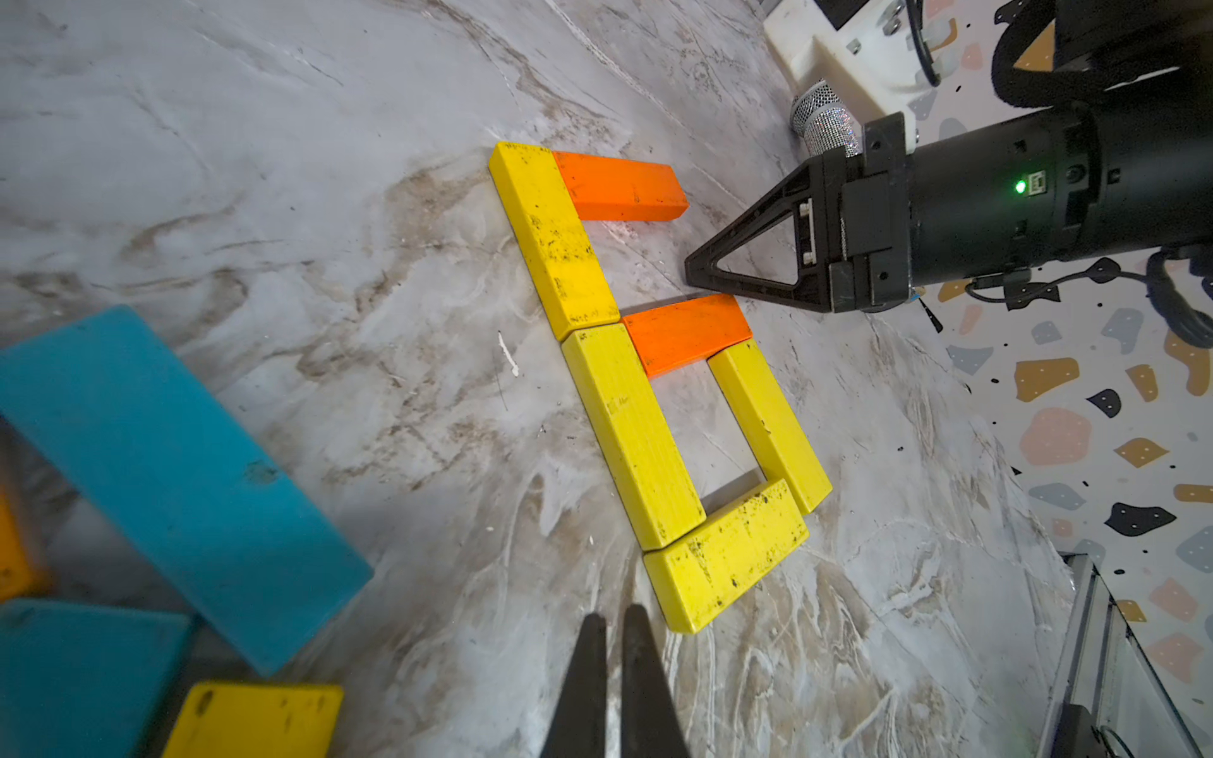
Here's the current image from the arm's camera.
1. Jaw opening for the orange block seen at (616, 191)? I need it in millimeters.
35
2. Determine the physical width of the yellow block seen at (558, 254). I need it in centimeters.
3.2
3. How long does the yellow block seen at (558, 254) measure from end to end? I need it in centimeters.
8.9
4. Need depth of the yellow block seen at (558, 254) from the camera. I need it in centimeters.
18.7
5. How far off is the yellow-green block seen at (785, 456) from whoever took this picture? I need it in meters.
0.222
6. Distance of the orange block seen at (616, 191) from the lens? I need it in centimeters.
22.6
